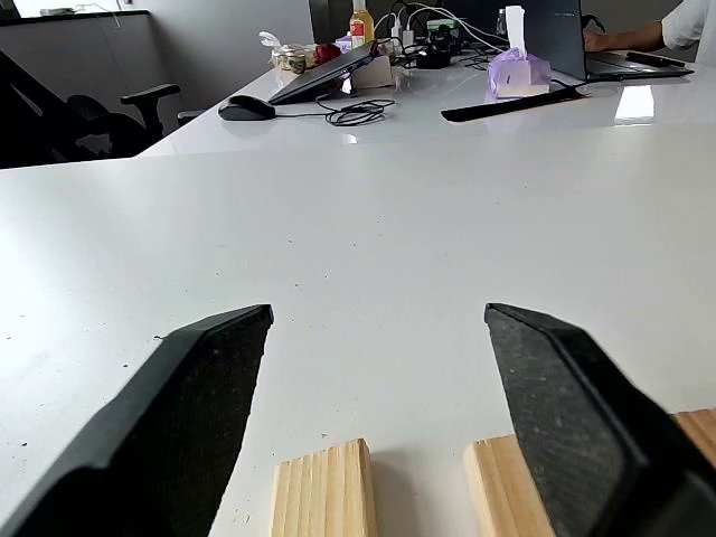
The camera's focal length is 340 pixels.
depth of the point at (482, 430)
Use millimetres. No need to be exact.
Depth: 159 mm.
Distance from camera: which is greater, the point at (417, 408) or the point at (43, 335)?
The point at (43, 335) lies farther out.
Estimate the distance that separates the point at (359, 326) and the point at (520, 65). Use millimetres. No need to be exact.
Approximately 623 mm.
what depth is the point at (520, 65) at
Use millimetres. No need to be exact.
It's about 594 mm away.
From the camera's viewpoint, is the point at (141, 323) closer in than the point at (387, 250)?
Yes.
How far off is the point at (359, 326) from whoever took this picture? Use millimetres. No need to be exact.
I'd say 220 mm.
